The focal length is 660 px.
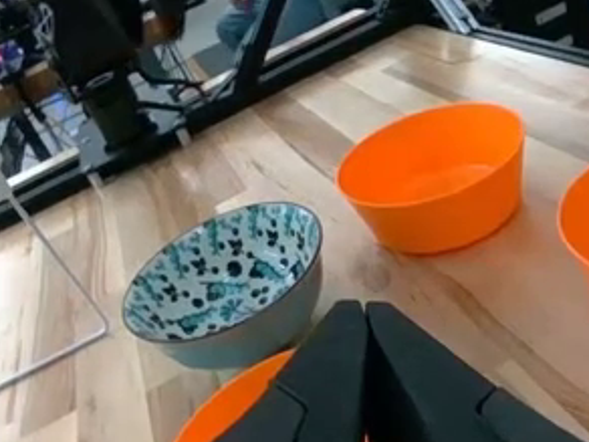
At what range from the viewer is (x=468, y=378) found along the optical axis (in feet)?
0.248

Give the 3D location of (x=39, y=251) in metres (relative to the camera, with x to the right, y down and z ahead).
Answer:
(-0.248, 0.029, 0.641)

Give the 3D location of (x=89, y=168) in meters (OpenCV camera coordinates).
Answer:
(-0.225, -0.058, 0.727)

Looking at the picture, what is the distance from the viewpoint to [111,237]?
605 mm

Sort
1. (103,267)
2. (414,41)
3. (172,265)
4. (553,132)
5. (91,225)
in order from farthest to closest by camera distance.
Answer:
(414,41) → (91,225) → (103,267) → (553,132) → (172,265)

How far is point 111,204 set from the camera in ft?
2.209

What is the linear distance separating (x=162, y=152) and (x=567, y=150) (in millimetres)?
456

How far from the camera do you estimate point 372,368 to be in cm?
8.5

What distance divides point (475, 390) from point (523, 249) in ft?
1.034

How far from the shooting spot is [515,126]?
1.304 feet

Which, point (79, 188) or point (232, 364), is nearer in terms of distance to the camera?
point (232, 364)

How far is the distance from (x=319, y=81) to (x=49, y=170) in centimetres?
33.4

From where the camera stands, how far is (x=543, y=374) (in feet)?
0.954

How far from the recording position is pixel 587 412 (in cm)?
26.7

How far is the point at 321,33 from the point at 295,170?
310 mm

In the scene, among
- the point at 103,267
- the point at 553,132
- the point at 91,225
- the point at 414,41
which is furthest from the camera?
the point at 414,41

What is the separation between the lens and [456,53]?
656 millimetres

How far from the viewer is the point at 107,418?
0.386 m

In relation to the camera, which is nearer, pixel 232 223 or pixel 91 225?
pixel 232 223

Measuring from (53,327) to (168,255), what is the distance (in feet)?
0.497

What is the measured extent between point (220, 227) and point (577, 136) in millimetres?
251

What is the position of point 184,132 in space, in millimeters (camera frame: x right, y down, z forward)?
(-123, -100, 739)
